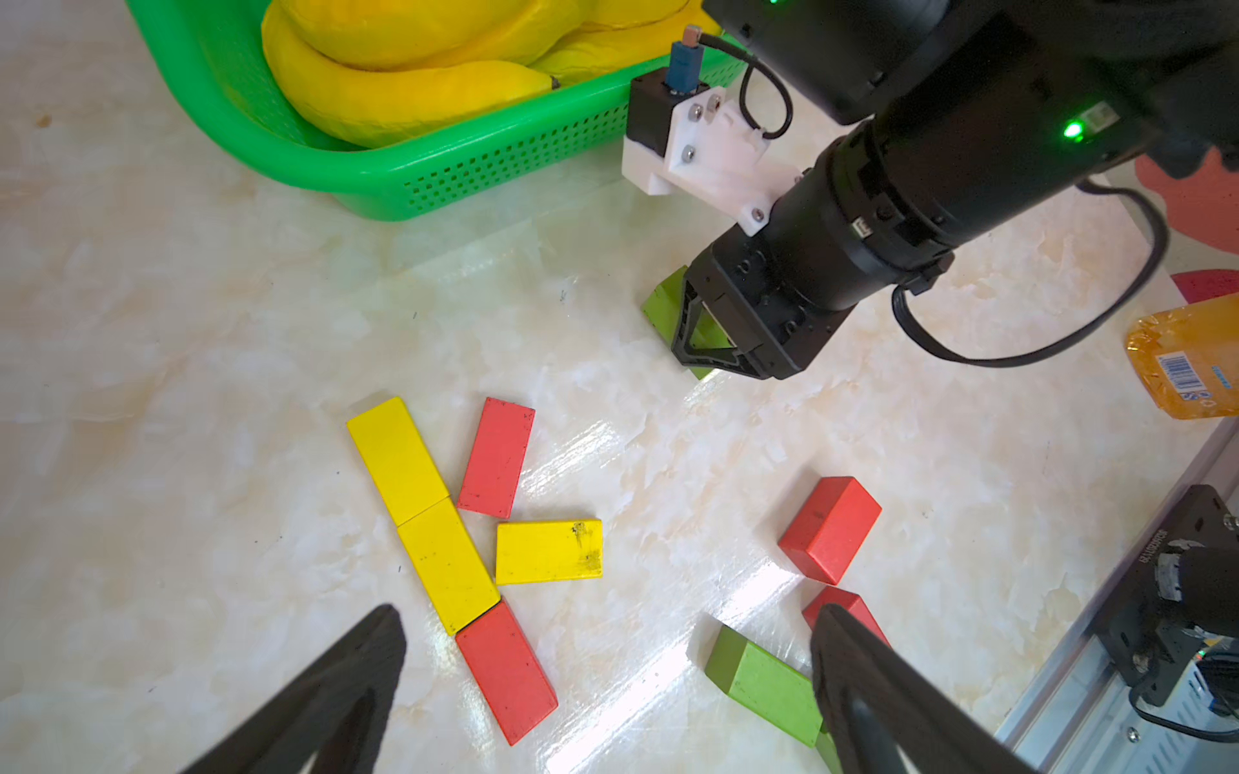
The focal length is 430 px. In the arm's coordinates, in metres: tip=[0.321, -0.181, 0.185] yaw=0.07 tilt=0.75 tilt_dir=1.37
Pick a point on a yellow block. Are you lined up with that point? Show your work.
Yellow block: pixel (548, 551)
Where the gripper would land if lowered vertically: (545, 545)
Error right in the picture ≈ 0.002 m
Error up in the picture ≈ -0.003 m
Picture right, in the arm's axes = (cos(yaw), sin(yaw)) = (cos(0.07), sin(0.07)) = (0.998, 0.070)
Picture up, in the arm's axes = (-sin(yaw), cos(yaw)) = (-0.070, 0.998)
Move = error right × picture right + error up × picture up = 0.002 × (0.998, 0.070) + (-0.003) × (-0.070, 0.998) = (0.002, -0.003) m
New position = tip + move = (0.321, -0.181) + (0.002, -0.003) = (0.323, -0.184) m
Length of the move = √(0.002² + (-0.003)²) = 0.004 m
Lined up (within 0.02 m)? 0.004 < 0.02, so yes
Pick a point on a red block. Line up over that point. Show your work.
Red block: pixel (495, 458)
Where the gripper would land if lowered vertically: (545, 545)
Error right in the picture ≈ -0.030 m
Error up in the picture ≈ 0.045 m
Picture right, in the arm's axes = (cos(yaw), sin(yaw)) = (cos(0.07), sin(0.07)) = (0.998, 0.070)
Picture up, in the arm's axes = (-sin(yaw), cos(yaw)) = (-0.070, 0.998)
Move = error right × picture right + error up × picture up = -0.030 × (0.998, 0.070) + 0.045 × (-0.070, 0.998) = (-0.033, 0.043) m
New position = tip + move = (0.321, -0.181) + (-0.033, 0.043) = (0.288, -0.138) m
Length of the move = √((-0.033)² + 0.043²) = 0.054 m
Lined up already (within 0.02 m)? 0.054 ≥ 0.02, so no
